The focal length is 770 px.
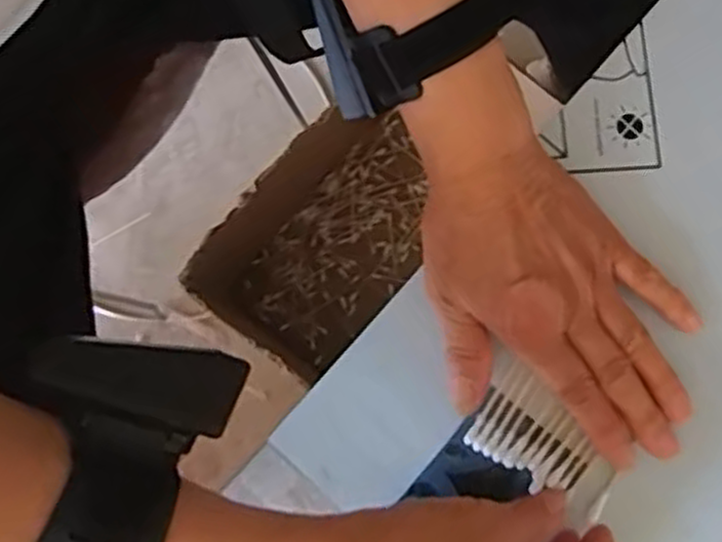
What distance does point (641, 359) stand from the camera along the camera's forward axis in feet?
1.165

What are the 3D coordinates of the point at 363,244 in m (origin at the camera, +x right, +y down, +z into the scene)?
(0.008, -0.031, 0.833)

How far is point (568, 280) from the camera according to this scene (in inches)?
13.85

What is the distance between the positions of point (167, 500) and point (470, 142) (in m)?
0.177

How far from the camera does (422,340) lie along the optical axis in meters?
0.377

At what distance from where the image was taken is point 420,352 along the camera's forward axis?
37.7cm

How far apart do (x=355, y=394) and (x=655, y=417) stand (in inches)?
5.60

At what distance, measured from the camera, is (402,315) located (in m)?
0.378

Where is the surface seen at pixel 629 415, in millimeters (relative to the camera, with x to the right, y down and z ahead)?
(126, 66, 352)

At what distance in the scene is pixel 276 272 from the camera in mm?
836

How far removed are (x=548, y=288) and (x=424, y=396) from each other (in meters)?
0.080

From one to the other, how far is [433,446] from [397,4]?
0.205m

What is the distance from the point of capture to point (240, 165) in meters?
0.873

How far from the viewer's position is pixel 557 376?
357 mm

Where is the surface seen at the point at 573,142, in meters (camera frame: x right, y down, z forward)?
(0.112, -0.067, 0.386)

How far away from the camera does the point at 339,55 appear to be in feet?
1.226
